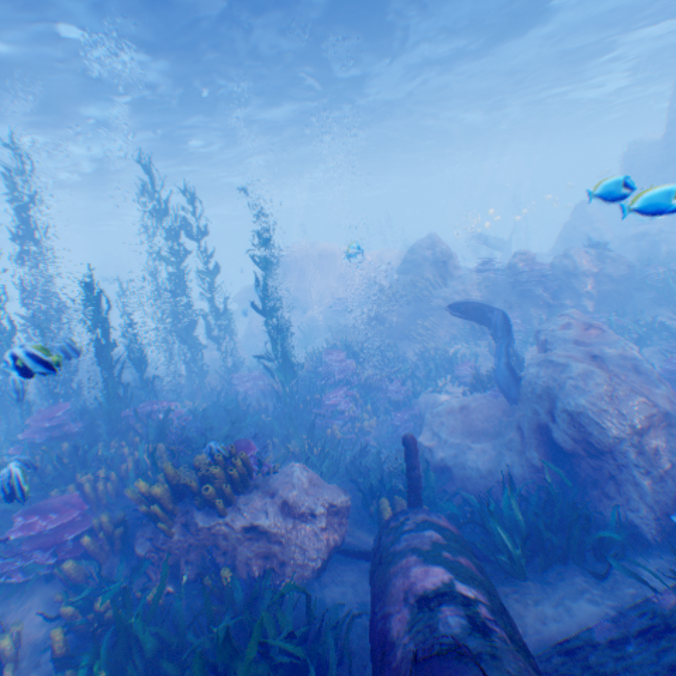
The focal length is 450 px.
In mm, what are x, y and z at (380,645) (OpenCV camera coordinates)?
(359, 2650, 4190)

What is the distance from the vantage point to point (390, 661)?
152 inches

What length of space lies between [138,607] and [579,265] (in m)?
15.5

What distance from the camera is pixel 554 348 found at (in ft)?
31.4

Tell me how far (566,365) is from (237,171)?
33.5m

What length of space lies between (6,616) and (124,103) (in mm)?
19543

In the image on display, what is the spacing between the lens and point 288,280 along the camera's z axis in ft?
87.8

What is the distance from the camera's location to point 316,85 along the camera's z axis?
20.8 m

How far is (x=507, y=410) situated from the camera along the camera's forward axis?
10.8 metres

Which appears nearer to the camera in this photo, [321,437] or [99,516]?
[99,516]

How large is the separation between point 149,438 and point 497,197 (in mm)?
57709

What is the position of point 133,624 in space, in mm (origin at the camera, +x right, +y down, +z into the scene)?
(-2381, 3275, 5419)

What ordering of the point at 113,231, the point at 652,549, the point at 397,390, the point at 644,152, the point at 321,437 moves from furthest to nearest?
the point at 113,231 > the point at 644,152 > the point at 397,390 > the point at 321,437 > the point at 652,549

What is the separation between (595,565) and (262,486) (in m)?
4.70

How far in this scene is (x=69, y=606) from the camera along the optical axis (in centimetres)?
598

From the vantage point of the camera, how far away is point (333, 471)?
392 inches

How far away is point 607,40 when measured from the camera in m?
21.7

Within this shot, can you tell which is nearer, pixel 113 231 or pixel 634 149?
pixel 634 149

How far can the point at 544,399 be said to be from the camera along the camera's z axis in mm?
8053

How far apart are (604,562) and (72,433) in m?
10.5

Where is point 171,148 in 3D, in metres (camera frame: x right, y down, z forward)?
(-10.40, -11.81, 26.64)

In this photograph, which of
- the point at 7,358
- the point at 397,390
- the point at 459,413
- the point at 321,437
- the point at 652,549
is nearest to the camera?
the point at 7,358

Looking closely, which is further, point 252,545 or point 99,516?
point 99,516
